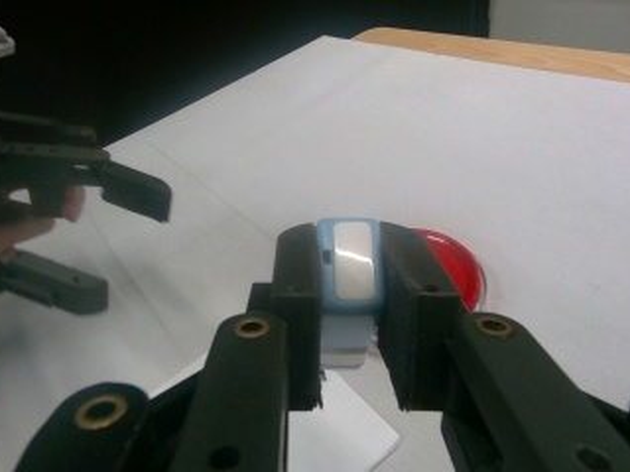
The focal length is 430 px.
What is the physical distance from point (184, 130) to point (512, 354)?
0.460 m

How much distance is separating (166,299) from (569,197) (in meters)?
0.266

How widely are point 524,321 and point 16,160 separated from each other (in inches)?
10.50

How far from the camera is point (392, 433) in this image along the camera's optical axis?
18.7cm

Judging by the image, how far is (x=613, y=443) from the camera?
0.157 ft

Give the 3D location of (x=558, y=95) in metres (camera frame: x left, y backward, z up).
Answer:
(-0.202, -0.357, 0.117)

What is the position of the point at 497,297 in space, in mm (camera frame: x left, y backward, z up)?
(-96, -226, -33)

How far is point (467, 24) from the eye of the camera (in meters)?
1.263

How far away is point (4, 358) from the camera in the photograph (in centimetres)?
27.3

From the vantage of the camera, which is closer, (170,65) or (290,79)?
(290,79)

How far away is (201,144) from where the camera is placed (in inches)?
17.14

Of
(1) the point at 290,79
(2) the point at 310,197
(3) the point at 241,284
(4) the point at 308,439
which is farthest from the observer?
(1) the point at 290,79

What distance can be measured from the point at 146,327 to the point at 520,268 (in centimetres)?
22.5

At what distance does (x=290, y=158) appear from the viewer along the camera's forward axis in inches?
14.90

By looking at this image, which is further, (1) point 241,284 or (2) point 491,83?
(2) point 491,83

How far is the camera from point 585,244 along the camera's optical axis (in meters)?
0.239

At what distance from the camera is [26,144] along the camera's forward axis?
221 millimetres
